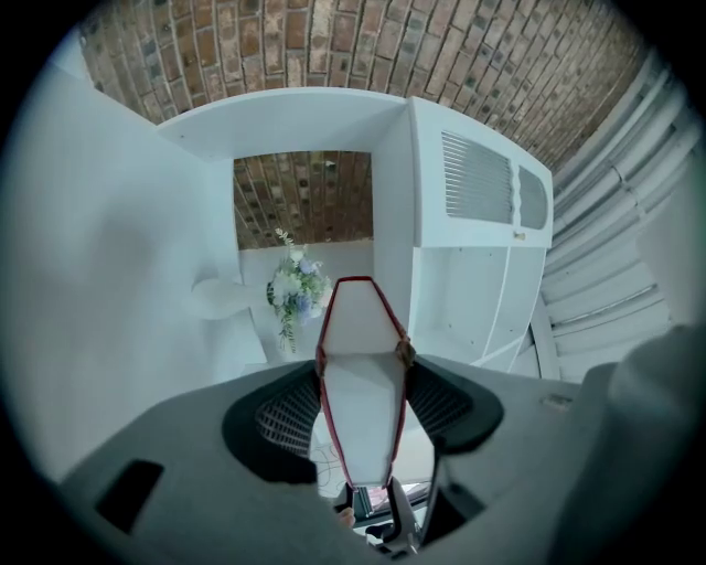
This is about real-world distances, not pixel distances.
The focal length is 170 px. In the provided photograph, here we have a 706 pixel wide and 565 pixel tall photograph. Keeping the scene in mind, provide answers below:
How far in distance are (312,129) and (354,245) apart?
0.780 meters

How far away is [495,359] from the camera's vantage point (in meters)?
0.664

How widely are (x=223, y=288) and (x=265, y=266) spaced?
67.5 cm

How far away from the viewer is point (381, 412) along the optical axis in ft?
0.272

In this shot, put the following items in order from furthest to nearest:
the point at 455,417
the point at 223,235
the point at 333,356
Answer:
the point at 223,235, the point at 333,356, the point at 455,417

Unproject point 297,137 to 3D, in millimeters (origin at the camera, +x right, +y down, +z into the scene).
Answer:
(-155, -370, 343)

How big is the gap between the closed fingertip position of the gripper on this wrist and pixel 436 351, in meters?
0.561

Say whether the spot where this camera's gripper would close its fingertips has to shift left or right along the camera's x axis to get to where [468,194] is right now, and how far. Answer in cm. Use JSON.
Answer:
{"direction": "right", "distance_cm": 22.8}

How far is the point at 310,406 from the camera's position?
0.077 m

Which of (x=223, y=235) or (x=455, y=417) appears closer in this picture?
(x=455, y=417)

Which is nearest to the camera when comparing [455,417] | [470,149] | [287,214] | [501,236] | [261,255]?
[455,417]

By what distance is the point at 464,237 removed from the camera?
0.999 feet

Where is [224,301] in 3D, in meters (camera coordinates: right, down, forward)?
(-0.309, 0.053, 0.328)

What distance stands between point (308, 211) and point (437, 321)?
0.804 meters

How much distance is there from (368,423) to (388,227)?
0.396 meters

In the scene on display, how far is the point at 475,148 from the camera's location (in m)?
0.271

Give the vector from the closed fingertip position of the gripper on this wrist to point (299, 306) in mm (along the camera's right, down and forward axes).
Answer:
(-133, 6, 239)

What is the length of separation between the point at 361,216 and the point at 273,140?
23.46 inches

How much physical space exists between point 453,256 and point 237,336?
0.838 metres

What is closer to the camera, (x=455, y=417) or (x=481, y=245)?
(x=455, y=417)

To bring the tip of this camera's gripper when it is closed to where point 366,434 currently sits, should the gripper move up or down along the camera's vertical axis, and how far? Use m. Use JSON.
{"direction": "down", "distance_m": 0.048}

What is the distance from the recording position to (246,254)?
948 millimetres

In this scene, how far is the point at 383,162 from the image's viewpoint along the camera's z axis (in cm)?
38.5

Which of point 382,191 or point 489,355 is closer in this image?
point 382,191

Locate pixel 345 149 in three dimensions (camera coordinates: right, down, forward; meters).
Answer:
(-0.034, -0.398, 0.436)

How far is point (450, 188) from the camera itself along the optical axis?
28.2cm

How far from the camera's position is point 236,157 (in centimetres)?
37.4
